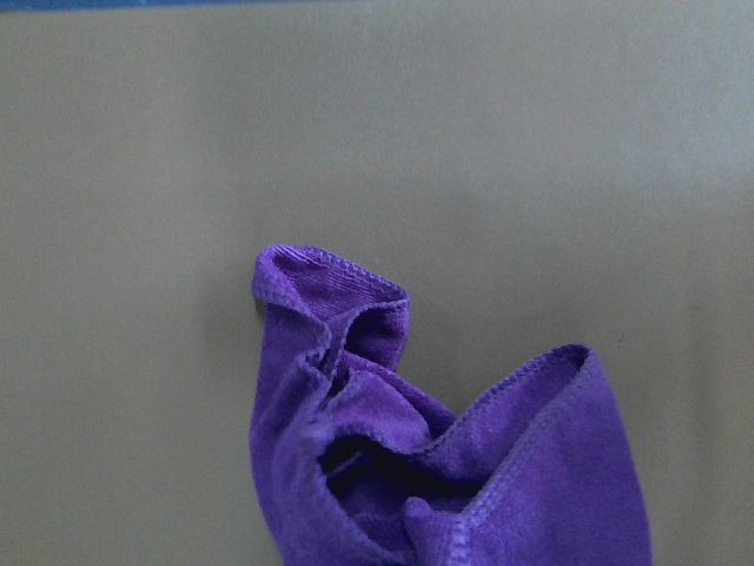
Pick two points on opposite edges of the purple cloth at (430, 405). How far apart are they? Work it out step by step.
Physical span ≈ 13.5 cm
Edges: (255, 405), (615, 405)
Span in pixels = 615 - 255 = 360 px
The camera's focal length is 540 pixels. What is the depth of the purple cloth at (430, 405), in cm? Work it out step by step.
Distance from the camera = focal length * physical span / span in pixels = 540 * 13.5 / 360 = 20.2 cm
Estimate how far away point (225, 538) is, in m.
0.229
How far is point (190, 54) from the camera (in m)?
0.230
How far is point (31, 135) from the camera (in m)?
0.230
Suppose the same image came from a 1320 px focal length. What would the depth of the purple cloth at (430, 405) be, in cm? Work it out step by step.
Distance from the camera = focal length * physical span / span in pixels = 1320 * 13.5 / 360 = 49.5 cm
